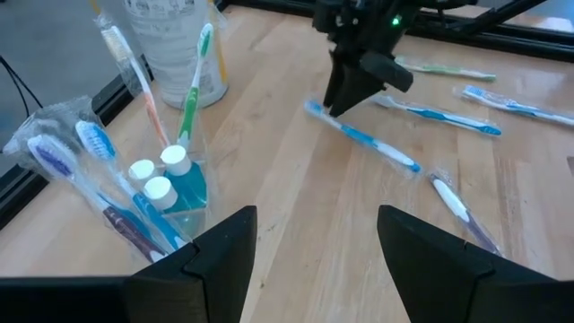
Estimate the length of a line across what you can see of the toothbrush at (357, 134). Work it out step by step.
True span ≈ 19.2 cm
Opposite edges: (304, 103), (419, 170)
Span in pixels = √((419 - 304)² + (170 - 103)²) = 133 px
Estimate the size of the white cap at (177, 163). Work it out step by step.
True span ≈ 2.8 cm
Opposite edges: (169, 146), (183, 174)
Span in pixels = √((183 - 169)² + (174 - 146)²) = 31 px
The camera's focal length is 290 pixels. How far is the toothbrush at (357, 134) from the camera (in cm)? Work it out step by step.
Depth = focal length · true span / span in pixels = 290 · 19.2 / 133 = 41.9 cm
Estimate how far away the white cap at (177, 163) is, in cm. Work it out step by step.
Depth = focal length · true span / span in pixels = 290 · 2.8 / 31 = 26.2 cm
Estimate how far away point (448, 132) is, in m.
0.41
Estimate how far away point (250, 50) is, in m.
0.54
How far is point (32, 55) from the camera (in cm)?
203.1
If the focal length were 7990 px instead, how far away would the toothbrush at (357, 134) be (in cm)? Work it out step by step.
Depth = focal length · true span / span in pixels = 7990 · 19.2 / 133 = 1153.4 cm
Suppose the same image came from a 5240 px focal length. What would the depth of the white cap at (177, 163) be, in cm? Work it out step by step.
Depth = focal length · true span / span in pixels = 5240 · 2.8 / 31 = 473.3 cm
